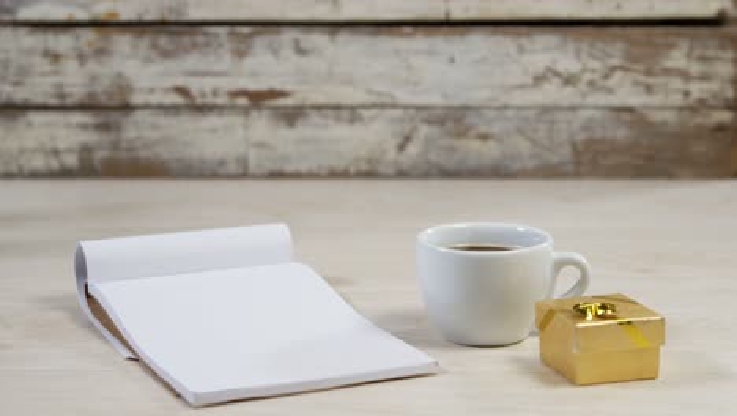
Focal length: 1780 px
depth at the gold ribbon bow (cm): 104.8
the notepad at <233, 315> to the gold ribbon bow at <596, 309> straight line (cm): 24.1
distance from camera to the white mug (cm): 108.2
